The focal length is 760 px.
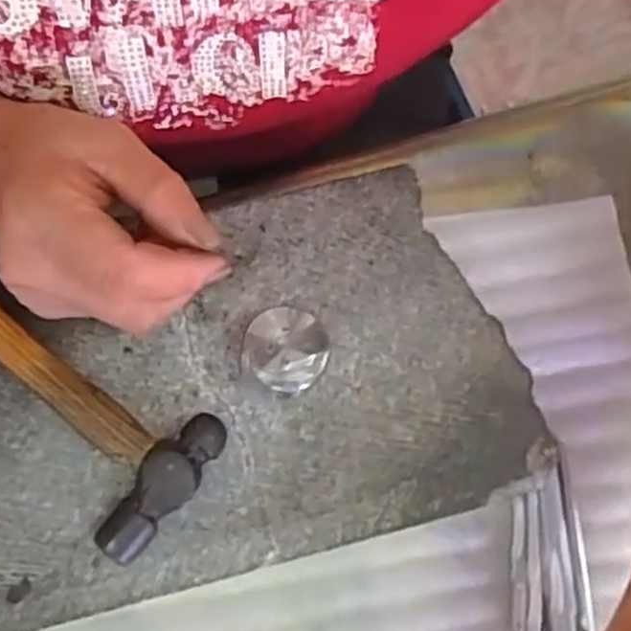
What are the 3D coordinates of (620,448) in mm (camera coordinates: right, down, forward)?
(141, 64, 386)

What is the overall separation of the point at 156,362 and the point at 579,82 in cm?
64.8

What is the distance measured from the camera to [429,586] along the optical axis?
0.36 metres

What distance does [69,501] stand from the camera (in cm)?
28.9

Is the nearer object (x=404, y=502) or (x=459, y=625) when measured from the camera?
(x=404, y=502)

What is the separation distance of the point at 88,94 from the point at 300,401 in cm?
15.3

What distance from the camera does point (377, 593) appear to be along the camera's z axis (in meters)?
0.35

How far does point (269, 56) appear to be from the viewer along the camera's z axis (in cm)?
30.3

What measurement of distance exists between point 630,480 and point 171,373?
0.22 metres

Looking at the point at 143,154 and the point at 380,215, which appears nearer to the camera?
the point at 143,154

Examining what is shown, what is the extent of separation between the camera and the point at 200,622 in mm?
338

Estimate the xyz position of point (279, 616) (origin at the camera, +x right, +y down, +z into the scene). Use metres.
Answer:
(-0.018, 0.138, 0.345)

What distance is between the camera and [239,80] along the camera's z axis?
0.31 metres

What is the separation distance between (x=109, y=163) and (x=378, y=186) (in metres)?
0.13

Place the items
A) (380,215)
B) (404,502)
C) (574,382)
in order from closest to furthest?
(404,502) → (380,215) → (574,382)

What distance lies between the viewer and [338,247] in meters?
0.34

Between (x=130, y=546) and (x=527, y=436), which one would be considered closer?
(x=130, y=546)

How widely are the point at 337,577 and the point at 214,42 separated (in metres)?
0.24

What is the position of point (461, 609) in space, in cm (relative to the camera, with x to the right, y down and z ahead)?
(6.4, 13.4, 35.6)

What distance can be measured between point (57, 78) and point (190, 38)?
5.5 centimetres

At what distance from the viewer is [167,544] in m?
0.29

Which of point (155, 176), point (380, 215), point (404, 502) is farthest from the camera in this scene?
point (380, 215)

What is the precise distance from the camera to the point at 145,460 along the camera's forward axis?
0.28 m
